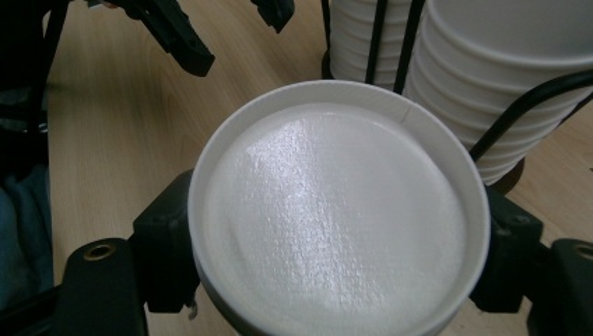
Query: When you look at this picture and think about how far things are from the camera, which would you say is nearer, pixel <483, 196> or pixel <190, 114>?
Result: Pixel <483, 196>
Query: Say the depth of pixel <518, 20>. I need it in cm.
Result: 11.3 centimeters
Query: What distance separates pixel <511, 254> from the camera, in cm?
Result: 6.8 centimeters
